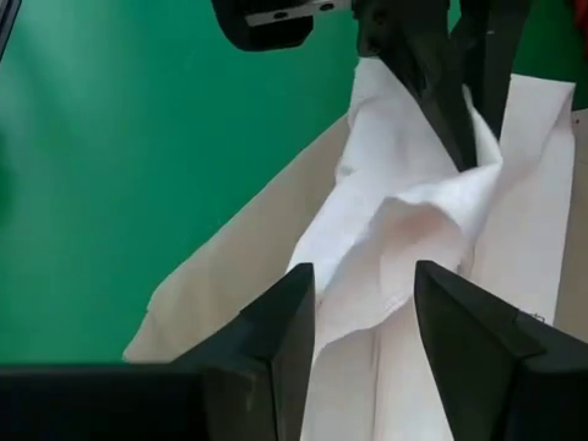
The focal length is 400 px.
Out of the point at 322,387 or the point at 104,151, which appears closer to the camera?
the point at 322,387

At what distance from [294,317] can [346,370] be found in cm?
14.2

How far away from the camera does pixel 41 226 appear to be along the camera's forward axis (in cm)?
31.8

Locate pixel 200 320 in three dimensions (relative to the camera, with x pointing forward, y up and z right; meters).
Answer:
(0.228, -0.056, -0.052)

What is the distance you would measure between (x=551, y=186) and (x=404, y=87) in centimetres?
11.6

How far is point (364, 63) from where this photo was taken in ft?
0.61

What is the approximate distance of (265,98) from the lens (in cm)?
33.3

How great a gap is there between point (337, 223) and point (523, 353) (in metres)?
0.09

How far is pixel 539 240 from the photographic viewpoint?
8.29 inches

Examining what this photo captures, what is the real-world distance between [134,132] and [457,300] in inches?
12.65

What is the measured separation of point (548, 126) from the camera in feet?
0.76

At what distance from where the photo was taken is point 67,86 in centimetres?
37.0

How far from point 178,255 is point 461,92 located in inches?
8.54

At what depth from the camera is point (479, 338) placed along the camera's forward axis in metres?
0.07

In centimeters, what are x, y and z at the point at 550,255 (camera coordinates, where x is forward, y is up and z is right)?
(20.5, -1.9, 14.0)

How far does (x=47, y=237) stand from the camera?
1.027 ft

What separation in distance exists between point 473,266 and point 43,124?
1.190 ft

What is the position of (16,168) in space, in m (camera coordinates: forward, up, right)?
(0.342, 0.043, -0.228)

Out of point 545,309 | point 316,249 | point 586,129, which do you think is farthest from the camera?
point 586,129

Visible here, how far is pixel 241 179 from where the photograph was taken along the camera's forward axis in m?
0.31

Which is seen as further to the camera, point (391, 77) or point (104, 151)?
point (104, 151)

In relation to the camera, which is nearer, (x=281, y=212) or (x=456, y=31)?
(x=456, y=31)

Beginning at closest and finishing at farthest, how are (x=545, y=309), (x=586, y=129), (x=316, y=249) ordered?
(x=316, y=249) → (x=545, y=309) → (x=586, y=129)
